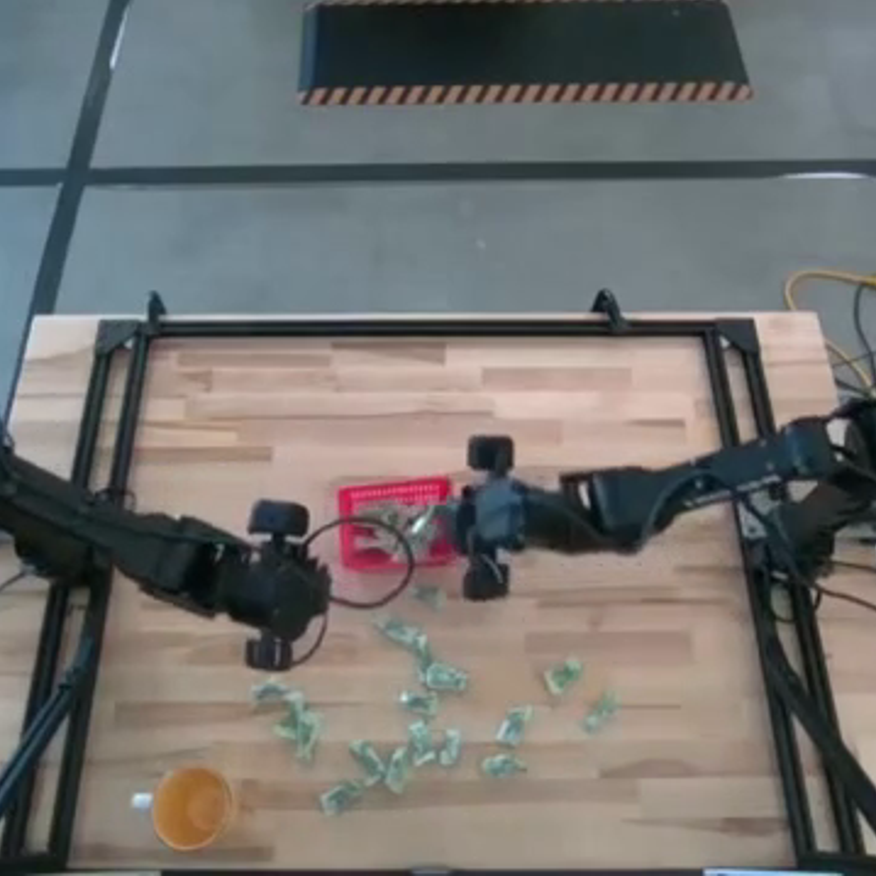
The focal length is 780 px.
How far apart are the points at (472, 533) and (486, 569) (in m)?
0.069
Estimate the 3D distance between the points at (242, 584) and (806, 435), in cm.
52.4
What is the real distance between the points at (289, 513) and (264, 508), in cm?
3.5
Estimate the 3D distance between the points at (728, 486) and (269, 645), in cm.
49.8
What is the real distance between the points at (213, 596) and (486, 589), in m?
0.308
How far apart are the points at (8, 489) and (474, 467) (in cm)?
46.9
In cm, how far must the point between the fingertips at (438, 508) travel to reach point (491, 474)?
9.9
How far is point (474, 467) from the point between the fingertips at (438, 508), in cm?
10.5
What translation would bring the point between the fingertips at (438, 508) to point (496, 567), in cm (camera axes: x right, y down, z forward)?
6.4, 6.0, -7.3
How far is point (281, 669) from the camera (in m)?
0.842
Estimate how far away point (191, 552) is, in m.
0.721
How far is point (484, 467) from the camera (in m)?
0.873
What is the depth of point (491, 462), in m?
0.874
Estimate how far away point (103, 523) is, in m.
0.698
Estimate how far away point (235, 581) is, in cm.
73.7
